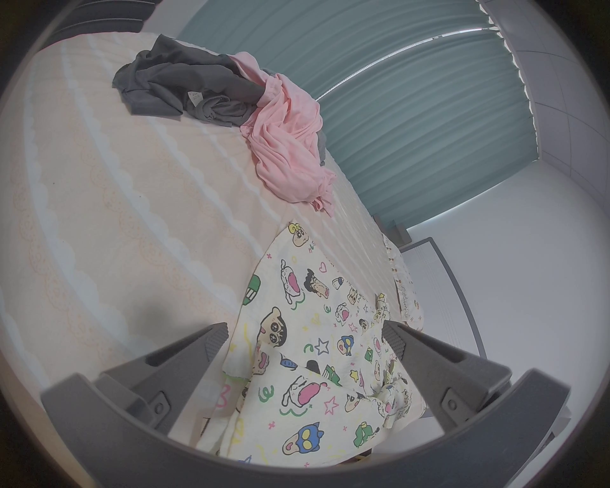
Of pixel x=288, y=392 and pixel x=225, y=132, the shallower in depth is pixel x=288, y=392.
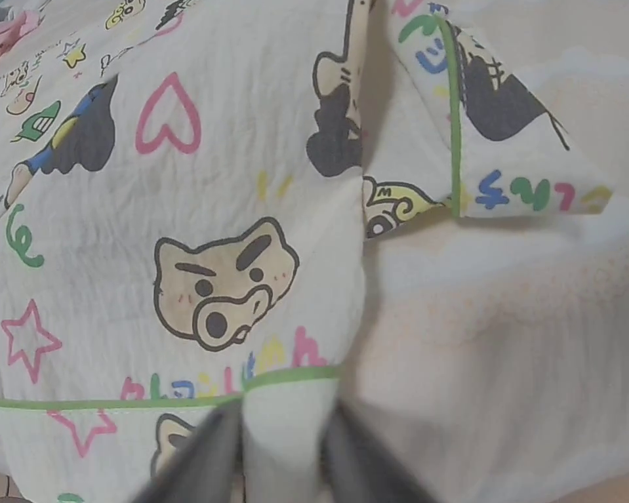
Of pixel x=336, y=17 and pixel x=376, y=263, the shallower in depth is pixel x=336, y=17.
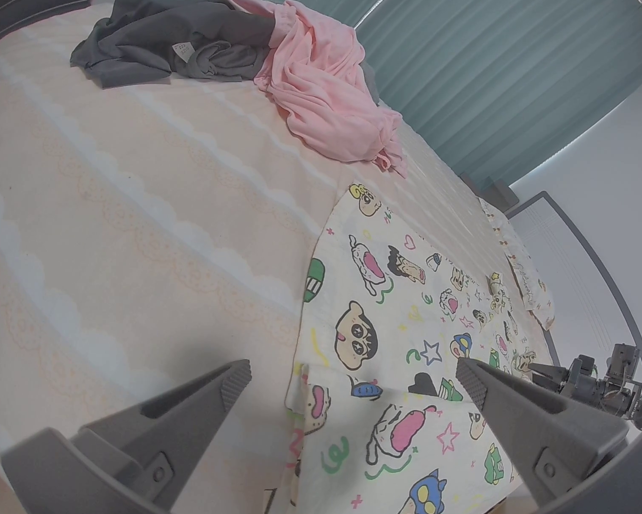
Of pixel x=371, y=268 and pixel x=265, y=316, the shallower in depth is pixel x=265, y=316.
